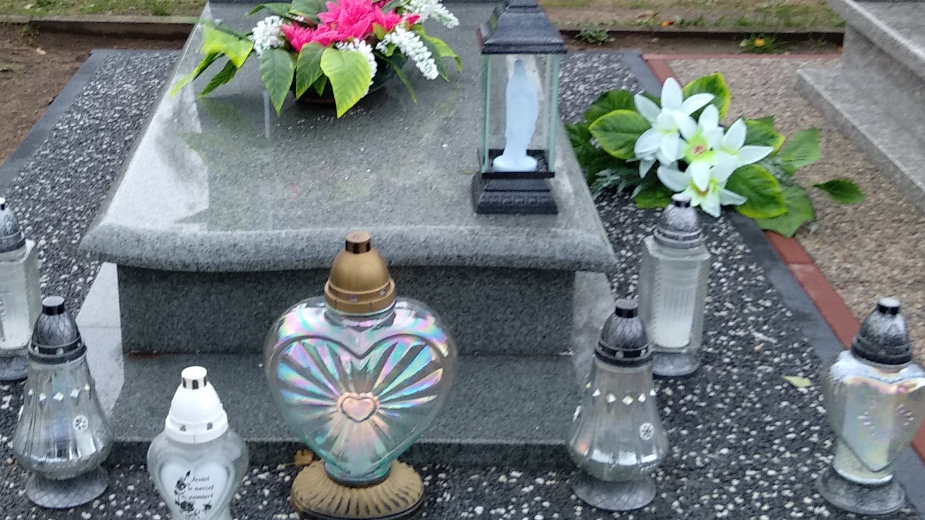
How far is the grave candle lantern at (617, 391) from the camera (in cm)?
173.5
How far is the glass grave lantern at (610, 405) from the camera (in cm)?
173.5
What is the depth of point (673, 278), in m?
2.012
